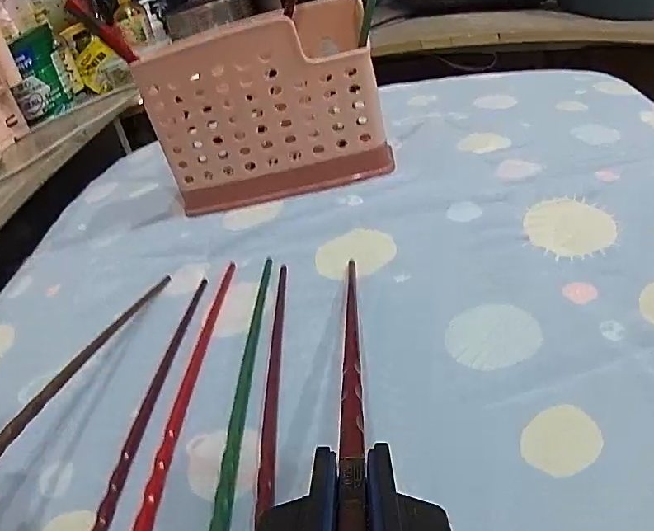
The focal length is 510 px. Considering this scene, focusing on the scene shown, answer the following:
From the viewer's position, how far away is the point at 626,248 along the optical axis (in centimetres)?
26.9

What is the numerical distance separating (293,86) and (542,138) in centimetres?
21.4

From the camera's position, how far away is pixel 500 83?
21.72 inches

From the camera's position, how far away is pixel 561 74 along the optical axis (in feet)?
1.831

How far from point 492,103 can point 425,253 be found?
0.276 m

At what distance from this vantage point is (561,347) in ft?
0.738

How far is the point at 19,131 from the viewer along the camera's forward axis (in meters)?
0.770

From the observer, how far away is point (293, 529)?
0.084m

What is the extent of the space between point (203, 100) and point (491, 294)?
0.850 feet

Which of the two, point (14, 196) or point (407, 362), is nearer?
point (407, 362)

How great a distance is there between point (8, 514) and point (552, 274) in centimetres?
33.6

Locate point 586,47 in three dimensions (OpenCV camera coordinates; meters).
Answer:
(0.429, -0.387, 0.734)

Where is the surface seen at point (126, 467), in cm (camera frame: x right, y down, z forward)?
(-10.3, 9.9, 23.0)

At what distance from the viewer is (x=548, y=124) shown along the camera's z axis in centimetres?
43.2

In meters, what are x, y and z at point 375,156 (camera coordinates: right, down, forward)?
(0.039, -0.089, 0.409)

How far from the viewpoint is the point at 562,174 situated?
0.351 m

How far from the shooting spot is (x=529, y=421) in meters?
0.197

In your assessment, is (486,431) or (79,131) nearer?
(486,431)

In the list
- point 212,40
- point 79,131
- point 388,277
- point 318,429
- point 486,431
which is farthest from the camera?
point 79,131

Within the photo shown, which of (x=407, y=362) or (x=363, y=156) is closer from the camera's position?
(x=407, y=362)

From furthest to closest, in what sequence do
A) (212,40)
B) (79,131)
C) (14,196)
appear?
(79,131)
(14,196)
(212,40)

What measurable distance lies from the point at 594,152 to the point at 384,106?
0.826 ft
